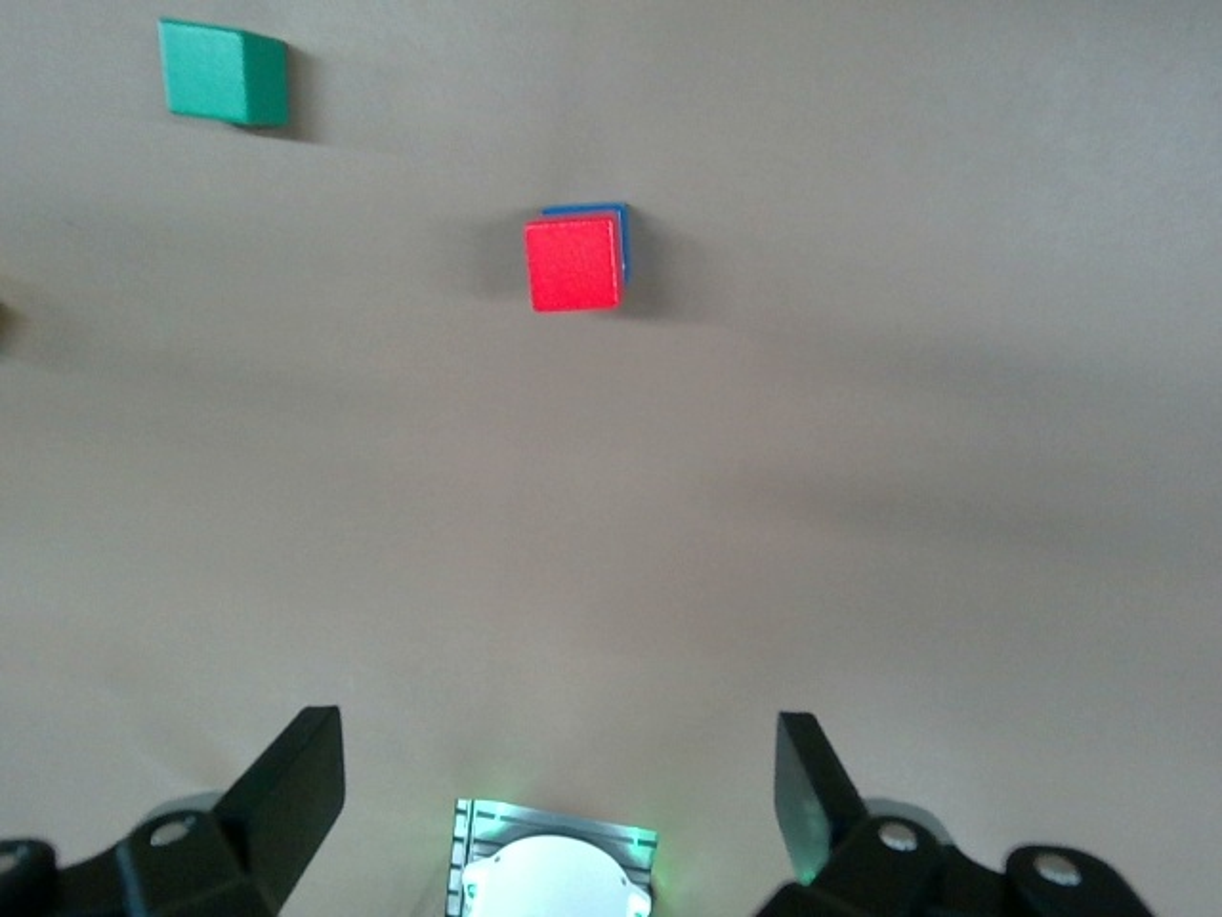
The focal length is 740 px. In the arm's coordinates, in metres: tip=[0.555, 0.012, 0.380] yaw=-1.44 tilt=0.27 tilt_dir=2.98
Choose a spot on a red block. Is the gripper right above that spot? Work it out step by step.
Red block: pixel (573, 260)
Spot straight below the gripper: (637, 347)
Offset right in the image ~ -0.031 m
Offset up in the image ~ 0.071 m
Image right, in the arm's axes = (cos(yaw), sin(yaw)) = (cos(-1.44), sin(-1.44)) = (0.130, -0.991)
Image up, in the arm's axes = (-sin(yaw), cos(yaw)) = (0.991, 0.130)
Move = offset right * image right + offset up * image up = -0.031 * (0.130, -0.991) + 0.071 * (0.991, 0.130) = (0.066, 0.040) m
New position = tip + move = (0.555, 0.012) + (0.066, 0.040) = (0.621, 0.052) m
Length of the move = sqrt(0.066**2 + 0.040**2) = 0.077 m
Lined up (within 0.02 m)? 0.077 >= 0.02, so no
